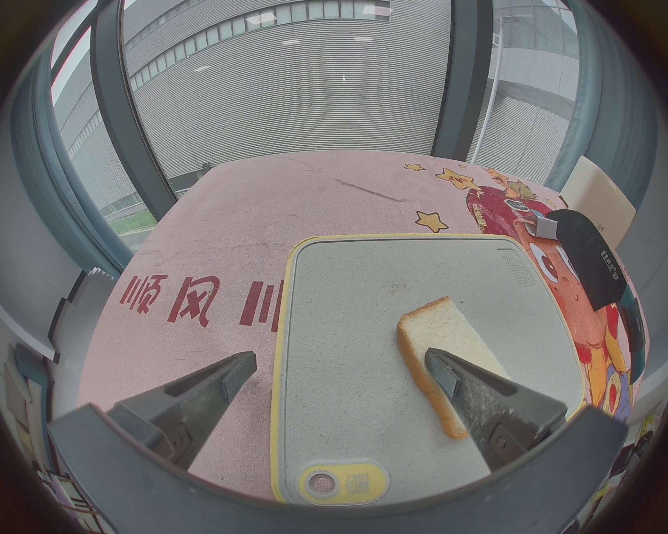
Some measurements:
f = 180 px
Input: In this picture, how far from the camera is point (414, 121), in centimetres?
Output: 55.4
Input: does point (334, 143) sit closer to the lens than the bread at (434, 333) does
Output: no
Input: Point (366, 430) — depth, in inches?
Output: 2.9
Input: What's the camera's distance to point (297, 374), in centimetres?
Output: 9.5
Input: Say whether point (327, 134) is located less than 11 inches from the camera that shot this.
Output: no
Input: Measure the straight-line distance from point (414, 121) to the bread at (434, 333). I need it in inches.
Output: 31.5
